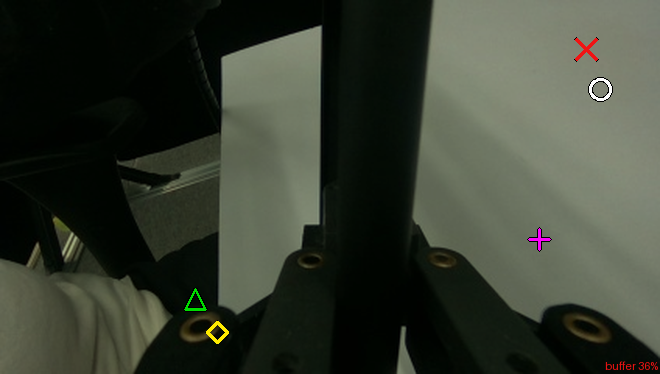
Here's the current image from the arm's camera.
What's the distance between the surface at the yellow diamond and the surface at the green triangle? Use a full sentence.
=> The surface at the yellow diamond and the surface at the green triangle sit about 25.3 centimeters from each other.
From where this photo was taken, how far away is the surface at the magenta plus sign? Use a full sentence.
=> Measured from the camera, the surface at the magenta plus sign is 16.9 centimeters away.
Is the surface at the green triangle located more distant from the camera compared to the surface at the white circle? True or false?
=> True
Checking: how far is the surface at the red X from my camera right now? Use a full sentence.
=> The surface at the red X lies at roughly 28.0 centimeters from the camera.
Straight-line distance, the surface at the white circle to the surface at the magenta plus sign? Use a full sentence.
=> The vector from the surface at the white circle to the surface at the magenta plus sign has a length of 14.8 centimeters.
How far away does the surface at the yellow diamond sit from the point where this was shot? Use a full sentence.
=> From the viewpoint of this photo, the surface at the yellow diamond is 5.7 centimeters away.
